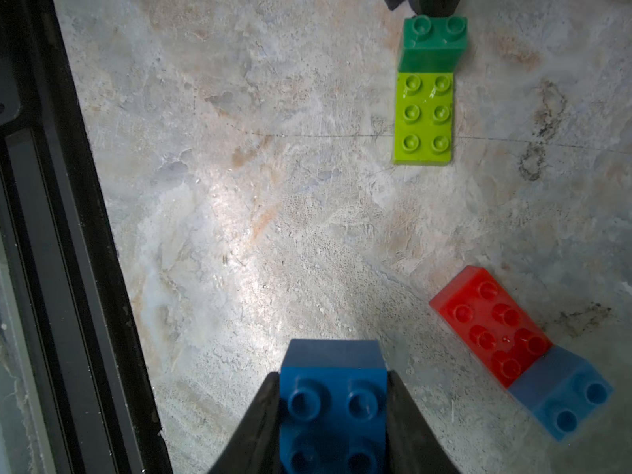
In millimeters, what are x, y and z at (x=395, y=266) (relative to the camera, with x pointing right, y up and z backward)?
(47, -16, -154)

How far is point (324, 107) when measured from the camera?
16.1 cm

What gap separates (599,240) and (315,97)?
178 mm

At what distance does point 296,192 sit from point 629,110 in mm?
192

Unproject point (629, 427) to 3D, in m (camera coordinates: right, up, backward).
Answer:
(0.169, -0.096, -0.137)

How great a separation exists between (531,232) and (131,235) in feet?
0.796

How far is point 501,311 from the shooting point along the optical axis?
0.129 meters

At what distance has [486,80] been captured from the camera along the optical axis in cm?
15.0

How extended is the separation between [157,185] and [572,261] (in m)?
0.251

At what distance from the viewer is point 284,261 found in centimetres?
16.2

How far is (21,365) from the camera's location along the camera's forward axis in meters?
0.181

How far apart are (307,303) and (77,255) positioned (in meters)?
0.155

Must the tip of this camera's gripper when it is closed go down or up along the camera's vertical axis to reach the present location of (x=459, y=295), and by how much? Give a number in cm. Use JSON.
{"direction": "up", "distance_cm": 2.2}

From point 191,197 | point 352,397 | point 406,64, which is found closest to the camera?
point 352,397

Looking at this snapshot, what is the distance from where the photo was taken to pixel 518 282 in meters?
0.146

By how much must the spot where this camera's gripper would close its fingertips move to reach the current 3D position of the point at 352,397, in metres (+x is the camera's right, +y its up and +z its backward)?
(0.006, 0.005, 0.017)

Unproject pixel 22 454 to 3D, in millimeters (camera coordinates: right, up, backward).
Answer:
(-183, -127, -176)

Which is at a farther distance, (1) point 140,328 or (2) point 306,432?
(1) point 140,328

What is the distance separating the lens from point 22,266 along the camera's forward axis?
186mm

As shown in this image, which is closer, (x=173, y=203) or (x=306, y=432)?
(x=306, y=432)

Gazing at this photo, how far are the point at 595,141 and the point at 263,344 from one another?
0.718 feet

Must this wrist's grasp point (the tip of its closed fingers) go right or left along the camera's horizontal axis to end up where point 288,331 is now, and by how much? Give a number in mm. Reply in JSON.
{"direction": "left", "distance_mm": 21}

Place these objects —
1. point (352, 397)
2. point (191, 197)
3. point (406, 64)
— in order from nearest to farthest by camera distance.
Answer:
1. point (352, 397)
2. point (406, 64)
3. point (191, 197)

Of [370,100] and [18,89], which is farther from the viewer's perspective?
[18,89]

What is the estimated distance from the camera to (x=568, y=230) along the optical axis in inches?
5.63

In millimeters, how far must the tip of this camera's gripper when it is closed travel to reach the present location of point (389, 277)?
76

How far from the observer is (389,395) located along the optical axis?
0.082 meters
